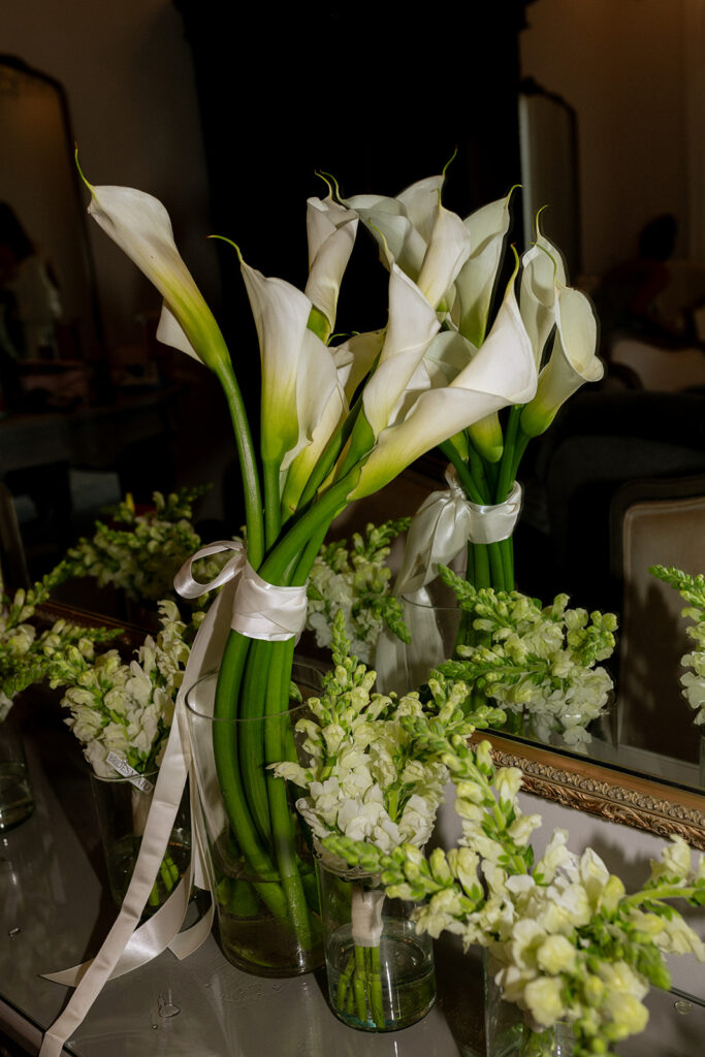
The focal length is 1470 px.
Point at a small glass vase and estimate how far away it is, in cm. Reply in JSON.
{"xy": [236, 861], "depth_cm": 90.2}
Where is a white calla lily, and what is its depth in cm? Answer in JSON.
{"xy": [455, 401], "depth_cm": 78.2}
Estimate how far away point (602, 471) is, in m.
0.929
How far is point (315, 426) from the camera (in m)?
0.849
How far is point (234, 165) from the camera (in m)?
1.104
